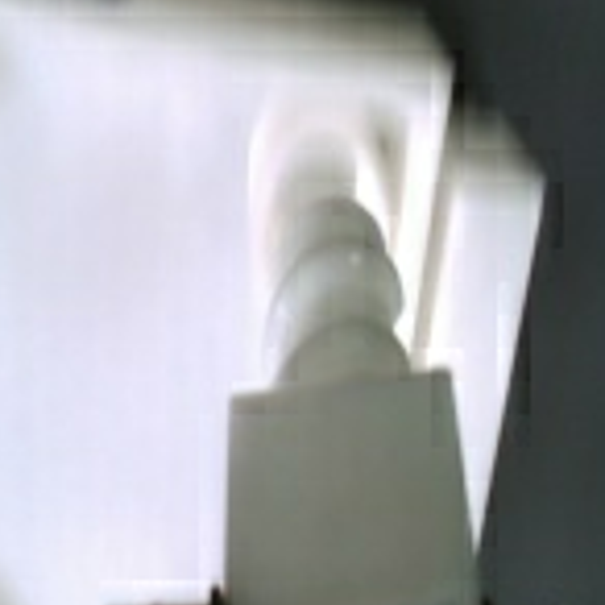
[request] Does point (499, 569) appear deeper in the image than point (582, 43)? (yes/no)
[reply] Yes
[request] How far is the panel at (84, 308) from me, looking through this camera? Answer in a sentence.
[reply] I'd estimate 18.5 cm.
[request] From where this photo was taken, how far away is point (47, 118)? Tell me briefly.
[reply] Looks like 16.9 cm.
